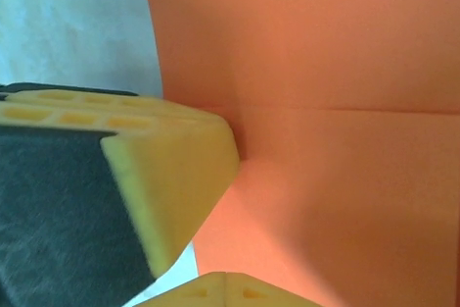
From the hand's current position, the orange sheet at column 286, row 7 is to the right.
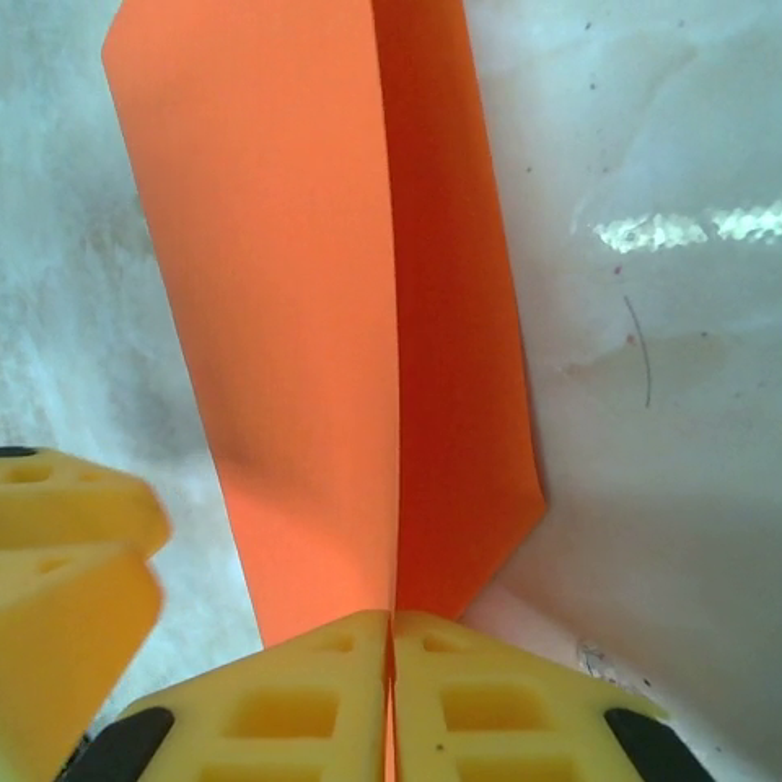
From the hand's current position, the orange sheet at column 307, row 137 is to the left.
